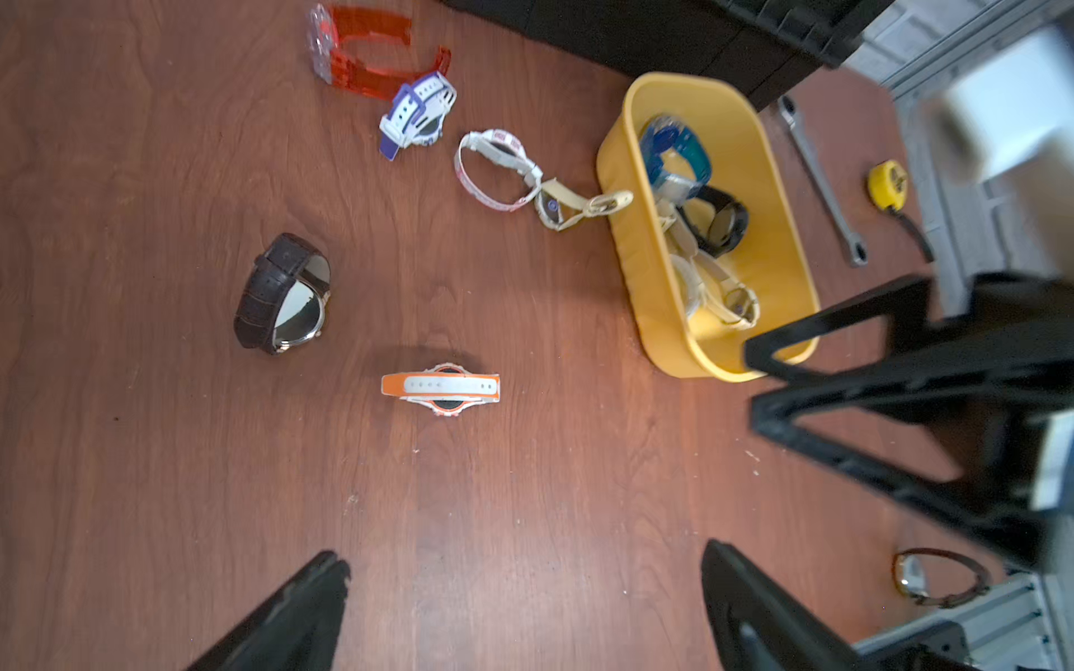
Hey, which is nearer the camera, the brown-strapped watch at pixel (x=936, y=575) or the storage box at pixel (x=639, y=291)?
storage box
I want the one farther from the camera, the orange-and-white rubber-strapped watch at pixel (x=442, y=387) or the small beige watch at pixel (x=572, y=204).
small beige watch
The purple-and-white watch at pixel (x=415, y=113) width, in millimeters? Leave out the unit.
41
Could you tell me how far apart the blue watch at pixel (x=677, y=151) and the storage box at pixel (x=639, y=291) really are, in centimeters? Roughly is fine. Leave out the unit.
16
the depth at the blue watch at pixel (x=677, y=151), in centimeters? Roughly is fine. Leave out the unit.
37
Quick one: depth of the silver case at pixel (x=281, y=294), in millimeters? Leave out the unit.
190
